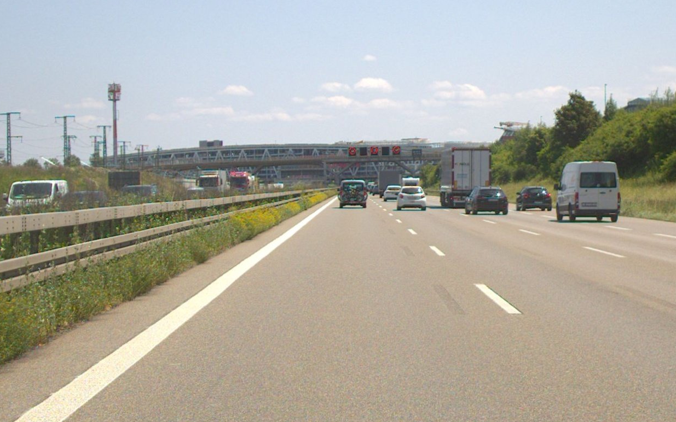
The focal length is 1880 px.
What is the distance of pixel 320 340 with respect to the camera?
17.9m

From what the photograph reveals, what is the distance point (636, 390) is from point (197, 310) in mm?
9132

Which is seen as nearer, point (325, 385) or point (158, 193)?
point (325, 385)

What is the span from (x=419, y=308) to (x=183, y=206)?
14.4m

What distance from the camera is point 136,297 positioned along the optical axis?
77.4 feet

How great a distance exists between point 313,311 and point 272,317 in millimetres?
1182

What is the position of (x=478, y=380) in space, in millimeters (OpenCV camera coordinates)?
(1090, 1304, 14544)

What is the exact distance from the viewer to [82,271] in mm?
21226

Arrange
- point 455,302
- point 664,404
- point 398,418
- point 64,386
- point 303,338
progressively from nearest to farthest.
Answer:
1. point 398,418
2. point 664,404
3. point 64,386
4. point 303,338
5. point 455,302

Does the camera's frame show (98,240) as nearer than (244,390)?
No

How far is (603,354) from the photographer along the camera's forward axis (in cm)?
1677

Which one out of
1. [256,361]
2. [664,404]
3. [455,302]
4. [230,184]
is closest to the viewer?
[664,404]

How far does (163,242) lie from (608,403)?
57.4ft

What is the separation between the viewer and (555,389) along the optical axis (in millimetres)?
13873

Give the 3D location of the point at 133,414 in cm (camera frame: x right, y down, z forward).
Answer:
(-134, 133, 1235)

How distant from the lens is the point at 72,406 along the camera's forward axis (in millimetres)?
12739

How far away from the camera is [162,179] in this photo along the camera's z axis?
3407cm

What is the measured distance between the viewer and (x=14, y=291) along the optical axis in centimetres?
1764

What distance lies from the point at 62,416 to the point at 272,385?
2.43m

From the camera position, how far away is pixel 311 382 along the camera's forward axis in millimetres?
14291

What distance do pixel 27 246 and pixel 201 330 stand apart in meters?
2.68

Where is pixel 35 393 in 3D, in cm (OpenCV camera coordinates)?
(-217, 130, 1352)
